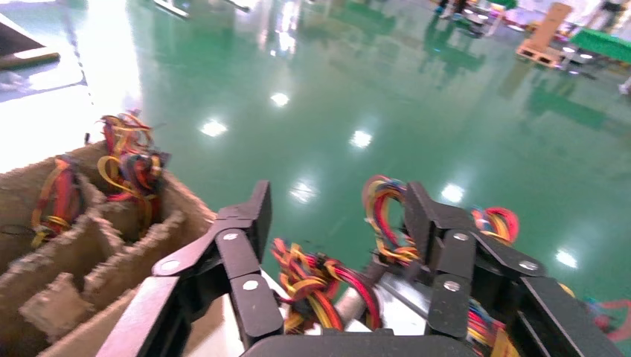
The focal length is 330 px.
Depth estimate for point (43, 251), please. 40.6 cm.
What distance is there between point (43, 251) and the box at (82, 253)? 4.5 cm.
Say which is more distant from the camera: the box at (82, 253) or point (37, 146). Point (37, 146).
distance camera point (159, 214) 49.9 cm.
